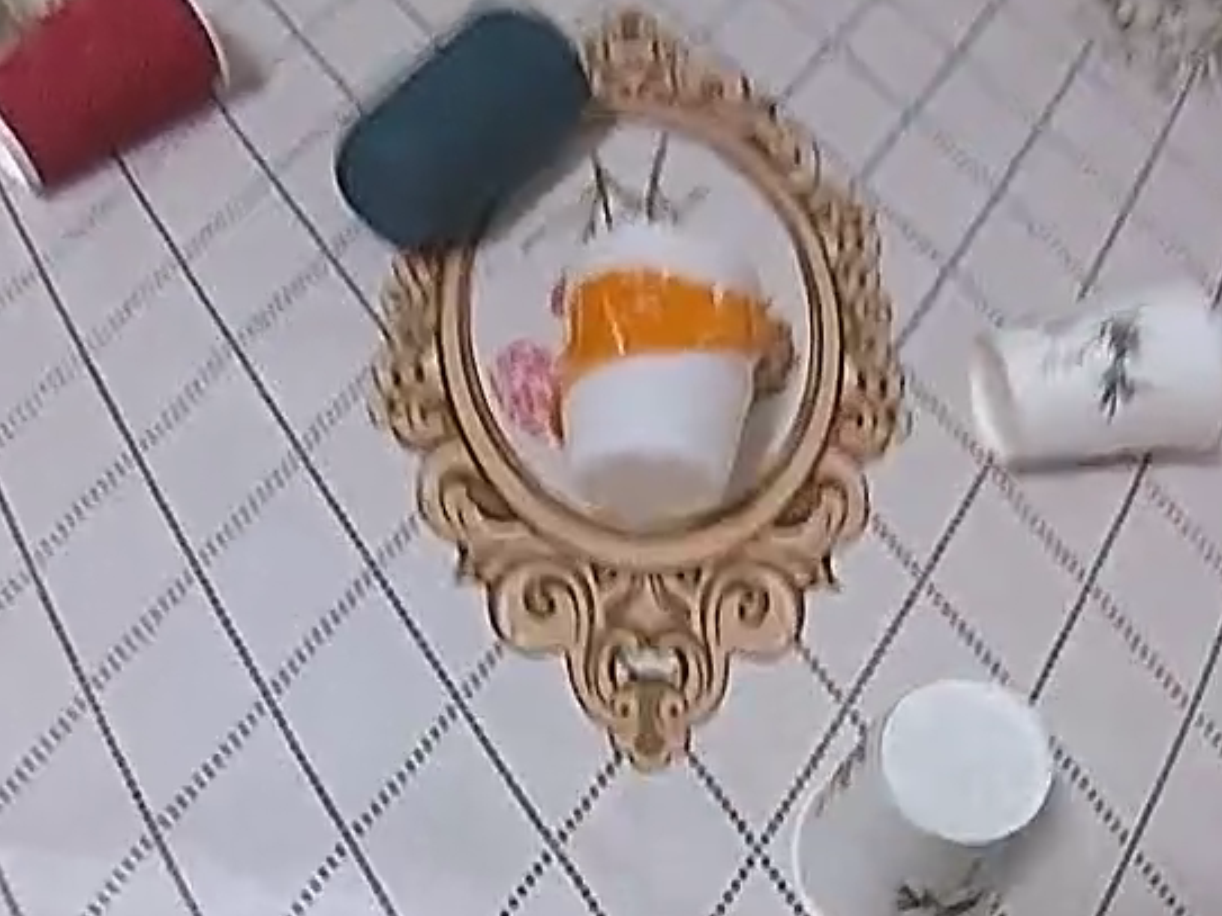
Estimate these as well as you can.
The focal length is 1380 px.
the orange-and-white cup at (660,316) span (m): 0.11
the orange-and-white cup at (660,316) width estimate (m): 0.07
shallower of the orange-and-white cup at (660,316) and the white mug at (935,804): white mug
